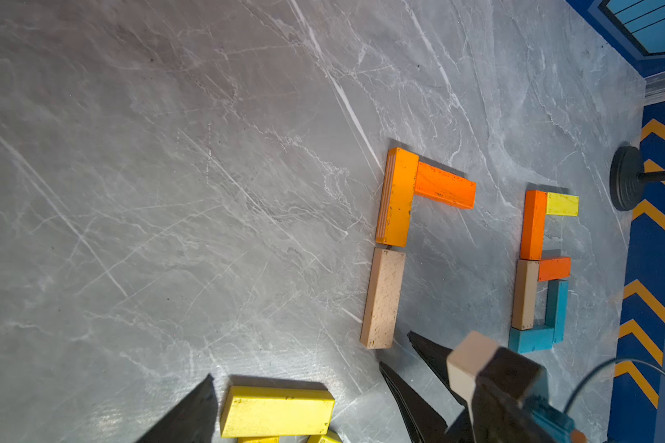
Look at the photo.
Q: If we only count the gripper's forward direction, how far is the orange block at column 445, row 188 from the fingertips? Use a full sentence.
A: To be level with the orange block at column 445, row 188, the gripper must still advance 22.2 centimetres.
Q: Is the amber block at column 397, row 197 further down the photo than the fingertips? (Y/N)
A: N.
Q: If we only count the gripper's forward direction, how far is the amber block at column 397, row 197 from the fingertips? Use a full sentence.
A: To be level with the amber block at column 397, row 197, the gripper must still advance 19.1 centimetres.
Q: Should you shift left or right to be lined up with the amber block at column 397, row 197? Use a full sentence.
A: Aligning the TCP with the amber block at column 397, row 197 requires a shift to the right.
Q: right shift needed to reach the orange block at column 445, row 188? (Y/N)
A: Y.
